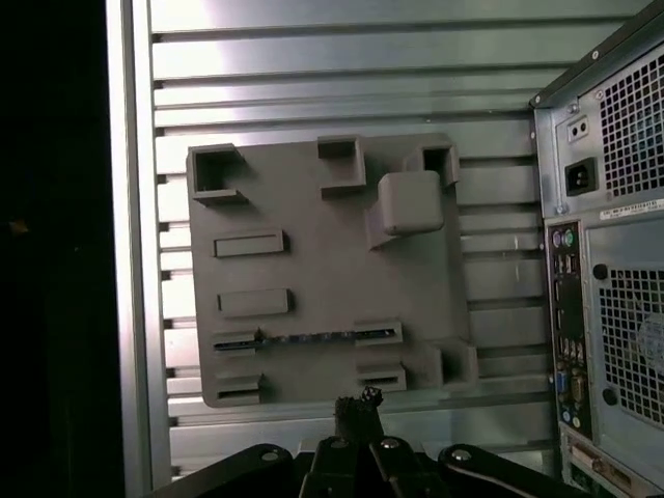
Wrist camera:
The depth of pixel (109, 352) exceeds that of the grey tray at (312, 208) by 29.6in.
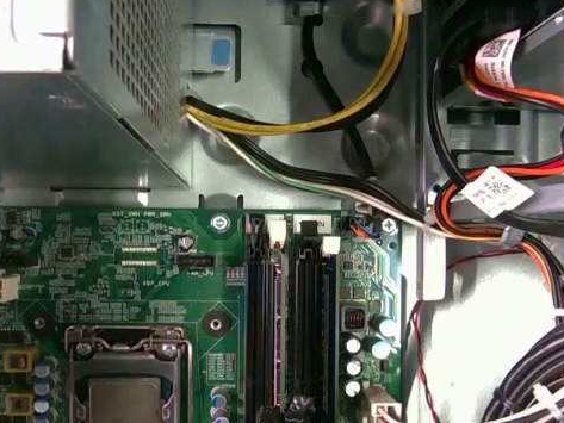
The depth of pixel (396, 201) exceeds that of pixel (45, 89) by 5.2in.
